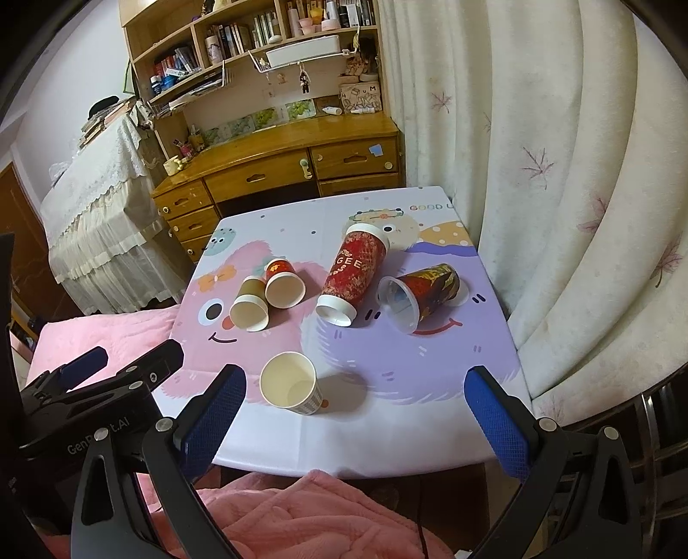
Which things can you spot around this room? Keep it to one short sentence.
I can see several cups on a table, a wooden desk with drawers, shelves of books, a long curtain, pink fabric and two gripper arms.
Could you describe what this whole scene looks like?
A table with a playful printed cover stands in a home room, with several disposable-style cups standing or lying on it. Behind it are a wooden desk and bookshelves, with a pale curtain patterned with leaves on the right. Black gripper arms with blue pads reach in from the bottom of the view.
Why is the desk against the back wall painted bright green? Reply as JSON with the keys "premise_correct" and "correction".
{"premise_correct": false, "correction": "The desk against the back wall is not green; it has a yellowish-brown wood finish."}
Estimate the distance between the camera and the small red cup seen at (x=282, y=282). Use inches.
18.1
